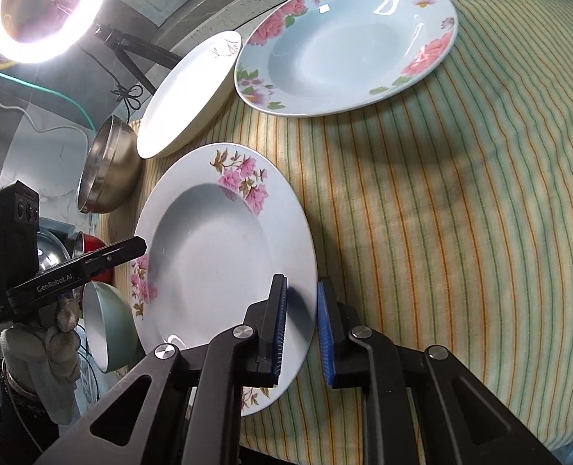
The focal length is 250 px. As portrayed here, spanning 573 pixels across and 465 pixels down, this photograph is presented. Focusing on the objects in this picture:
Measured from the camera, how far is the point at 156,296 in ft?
0.683

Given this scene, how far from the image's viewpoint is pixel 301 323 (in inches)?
4.65

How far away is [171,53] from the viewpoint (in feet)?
1.138

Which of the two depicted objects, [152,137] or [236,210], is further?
[152,137]

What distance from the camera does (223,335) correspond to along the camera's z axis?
77 millimetres

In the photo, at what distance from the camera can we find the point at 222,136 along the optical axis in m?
0.215

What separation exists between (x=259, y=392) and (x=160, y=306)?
0.425 feet

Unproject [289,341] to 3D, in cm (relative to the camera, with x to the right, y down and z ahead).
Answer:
(0.1, 5.6, 12.1)

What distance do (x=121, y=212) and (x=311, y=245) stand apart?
33.4 cm

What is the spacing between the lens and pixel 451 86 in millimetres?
115

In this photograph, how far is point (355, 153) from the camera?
14.6 centimetres

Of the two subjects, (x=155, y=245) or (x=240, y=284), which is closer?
(x=240, y=284)

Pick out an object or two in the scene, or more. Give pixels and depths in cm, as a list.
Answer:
- pink-flower plate (214, 247): 18.5 cm
- pale green bowl (108, 329): 19.0 cm

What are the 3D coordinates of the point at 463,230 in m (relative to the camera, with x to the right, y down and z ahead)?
(0.091, 0.000, 0.107)

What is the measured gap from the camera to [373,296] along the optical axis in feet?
0.423

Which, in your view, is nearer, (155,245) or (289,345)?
(289,345)

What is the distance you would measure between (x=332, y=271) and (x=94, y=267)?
18.0 cm

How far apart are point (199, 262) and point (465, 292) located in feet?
0.603
